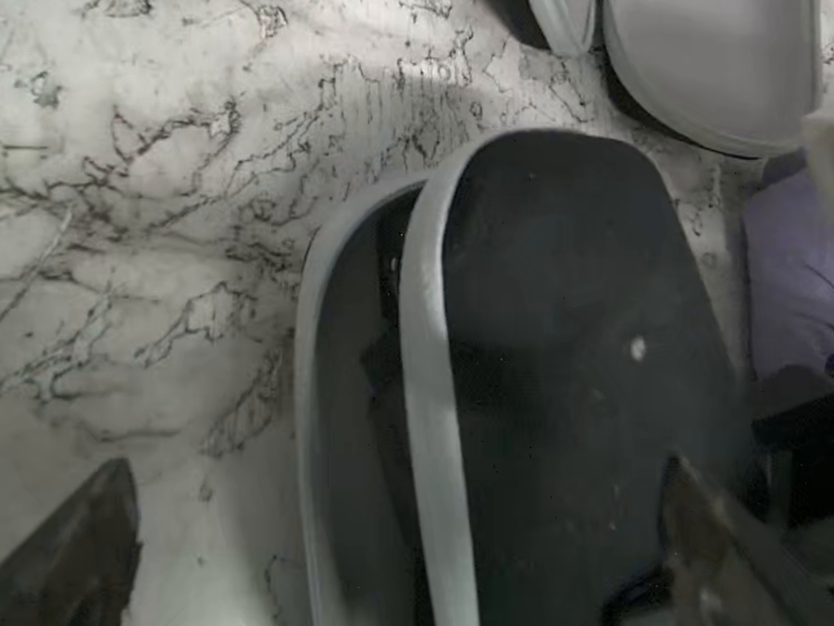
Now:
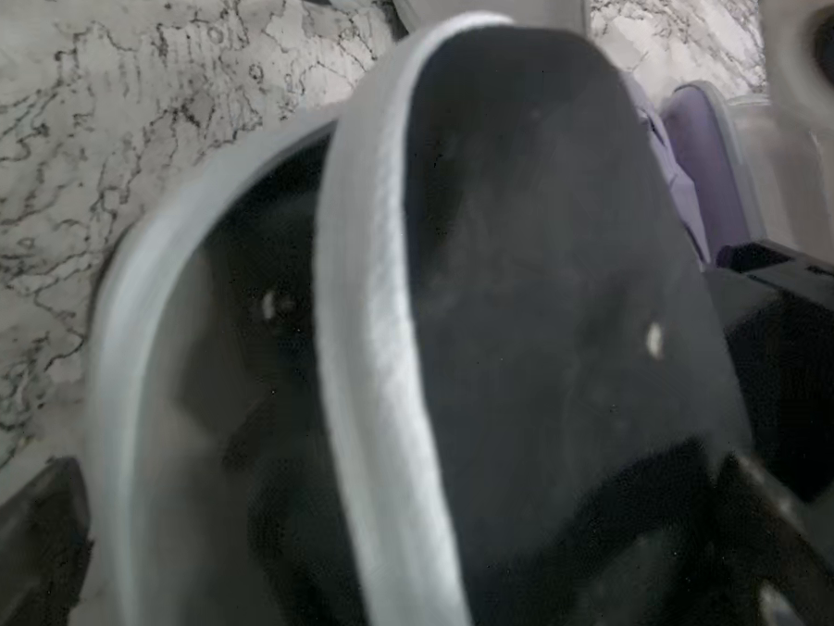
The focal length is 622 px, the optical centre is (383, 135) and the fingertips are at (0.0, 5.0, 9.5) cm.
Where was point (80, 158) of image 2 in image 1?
[332, 175]
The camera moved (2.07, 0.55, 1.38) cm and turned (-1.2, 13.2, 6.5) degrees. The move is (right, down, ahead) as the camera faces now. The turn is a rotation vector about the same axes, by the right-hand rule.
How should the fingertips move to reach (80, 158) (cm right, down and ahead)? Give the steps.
Same point in image 1: (332, 175)
Lens distortion: small
Corrected for the turn = (332, 175) rotated by (1.2, -13.2, -6.5) degrees = (187, 178)
Shift in x = 187 - 80 = 107 px
Pixels from centre = 187 - 383 = -196 px
Depth = (focal length * move right - pixels from centre * move ahead) / shift = (622 * 2.07 - (-196) * 1.38) / 107 = (1287.54 - (-270.48)) / 107 = 1558.02 / 107 = 14.6 cm
Right of the camera = (x - centre x) * depth / focal length = (80 - 383) * 14.6 / 622 = -7.1 cm
Down from the camera = (y - centre y) * depth / focal length = (158 - 135) * 14.6 / 622 = 0.5 cm
From the fingertips = (right, down, depth) - fingertips = (-7.1, 0.5, 14.6) - (0.0, 5.0, 9.5) = (-7.1, -4.5, 5.1) cm
Between the fingers? no
